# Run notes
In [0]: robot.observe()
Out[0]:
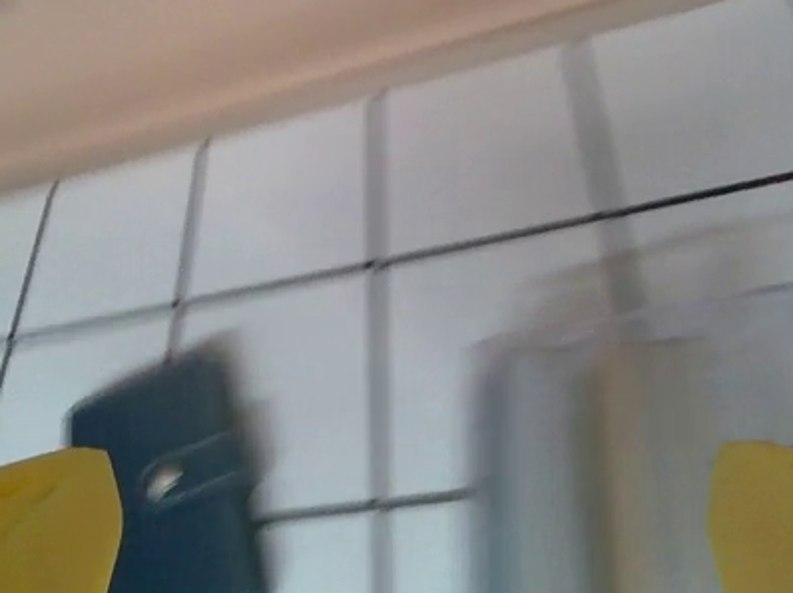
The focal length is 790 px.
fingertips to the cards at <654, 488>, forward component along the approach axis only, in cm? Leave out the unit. 7.6
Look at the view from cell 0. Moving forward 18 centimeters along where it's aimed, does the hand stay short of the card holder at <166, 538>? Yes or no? No
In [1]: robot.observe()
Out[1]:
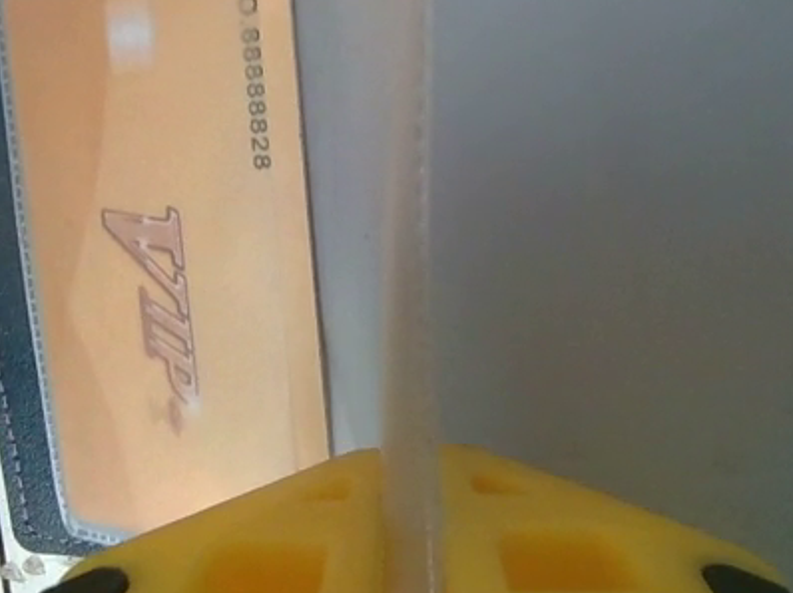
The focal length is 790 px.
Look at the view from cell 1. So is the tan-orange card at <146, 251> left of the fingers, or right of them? left
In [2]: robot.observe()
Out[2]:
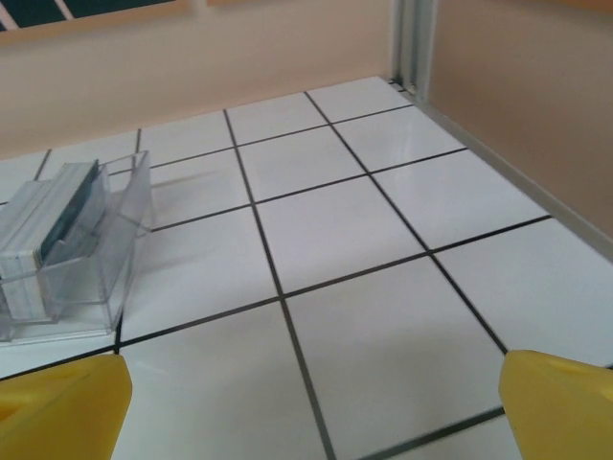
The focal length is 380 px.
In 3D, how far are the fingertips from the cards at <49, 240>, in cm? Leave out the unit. 18.2
